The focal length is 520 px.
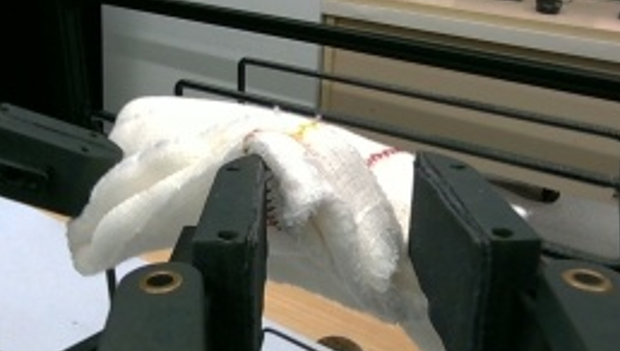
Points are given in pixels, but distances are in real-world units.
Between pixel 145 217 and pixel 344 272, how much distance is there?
5.6cm

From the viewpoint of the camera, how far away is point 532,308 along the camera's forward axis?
0.233 ft

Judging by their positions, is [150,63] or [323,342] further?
[150,63]

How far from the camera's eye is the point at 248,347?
7.3 centimetres

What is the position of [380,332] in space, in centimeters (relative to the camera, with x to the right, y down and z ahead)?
(6.6, 14.7, 49.4)

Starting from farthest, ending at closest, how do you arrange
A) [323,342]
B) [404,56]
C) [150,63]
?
[150,63] > [404,56] > [323,342]

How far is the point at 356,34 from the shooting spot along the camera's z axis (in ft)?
3.589

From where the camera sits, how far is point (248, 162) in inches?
3.98

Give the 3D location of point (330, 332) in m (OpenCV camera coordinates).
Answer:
(0.019, 0.147, 0.495)

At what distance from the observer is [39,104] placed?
66.99 inches

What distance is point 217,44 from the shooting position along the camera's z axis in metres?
1.627

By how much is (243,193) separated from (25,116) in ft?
0.380

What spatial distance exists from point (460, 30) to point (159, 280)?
130.9cm

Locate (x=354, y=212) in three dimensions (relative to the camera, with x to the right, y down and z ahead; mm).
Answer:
(9, 8, 113)

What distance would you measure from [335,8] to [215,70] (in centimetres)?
47.9

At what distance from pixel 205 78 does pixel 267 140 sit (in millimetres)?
1654

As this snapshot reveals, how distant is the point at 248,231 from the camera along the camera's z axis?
73mm

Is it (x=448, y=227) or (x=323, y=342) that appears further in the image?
(x=323, y=342)

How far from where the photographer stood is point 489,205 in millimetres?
82

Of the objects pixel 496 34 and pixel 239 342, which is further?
pixel 496 34

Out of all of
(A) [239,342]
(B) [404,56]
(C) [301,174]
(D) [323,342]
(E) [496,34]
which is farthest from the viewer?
(E) [496,34]

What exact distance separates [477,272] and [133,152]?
0.422ft

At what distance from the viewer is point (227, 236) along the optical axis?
0.073 meters
